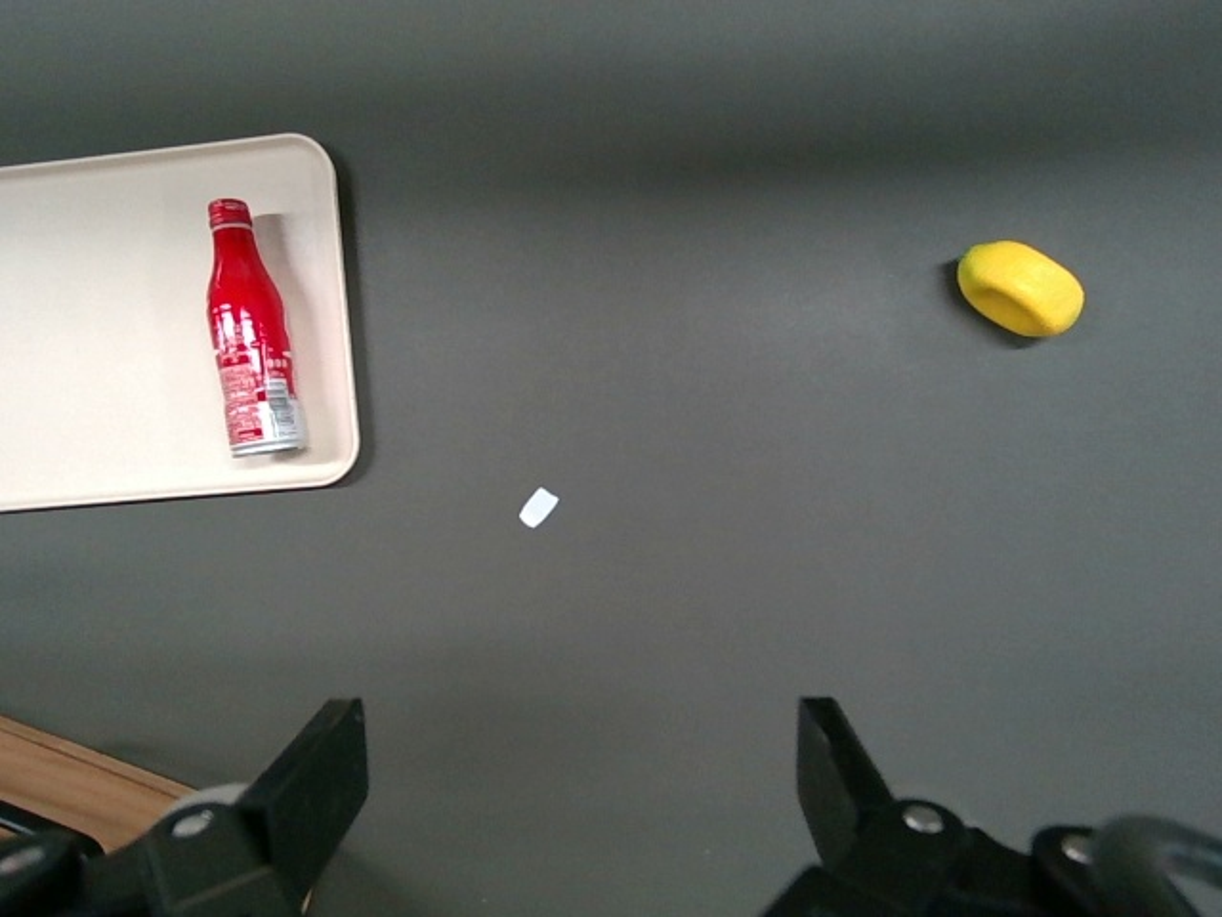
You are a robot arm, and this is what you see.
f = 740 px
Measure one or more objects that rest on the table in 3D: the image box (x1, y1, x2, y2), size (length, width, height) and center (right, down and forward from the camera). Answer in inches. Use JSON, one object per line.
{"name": "yellow lemon", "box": [957, 241, 1085, 336], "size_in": [3.2, 1.9, 2.1], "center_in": [10.9, -4.6, 19.8]}

